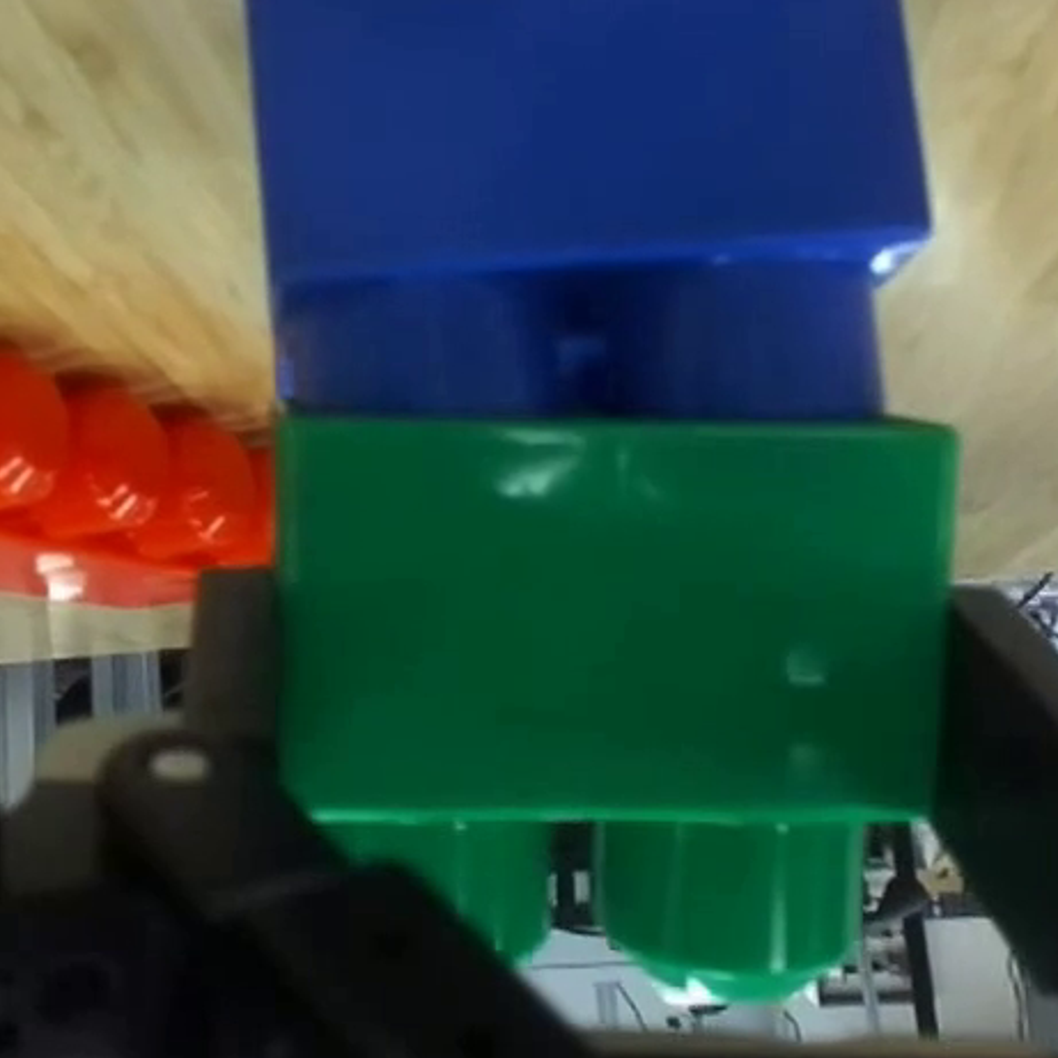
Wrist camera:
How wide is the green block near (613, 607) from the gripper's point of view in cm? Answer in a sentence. For the green block near (613, 607), the width is 3.6 centimeters.
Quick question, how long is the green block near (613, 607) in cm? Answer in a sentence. The actual length of the green block near (613, 607) is close to 5.9 centimeters.
